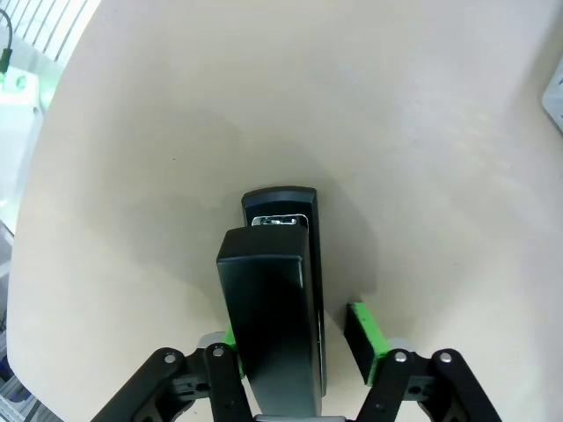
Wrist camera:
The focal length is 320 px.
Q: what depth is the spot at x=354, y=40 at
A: 11.9 cm
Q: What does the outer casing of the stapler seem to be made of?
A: The stapler's casing seems to be made of smooth plastic.
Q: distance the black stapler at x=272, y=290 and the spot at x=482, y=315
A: 12.6 cm
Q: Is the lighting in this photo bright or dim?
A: Bright
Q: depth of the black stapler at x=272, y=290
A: 9.6 cm
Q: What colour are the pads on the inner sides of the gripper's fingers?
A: Bright green
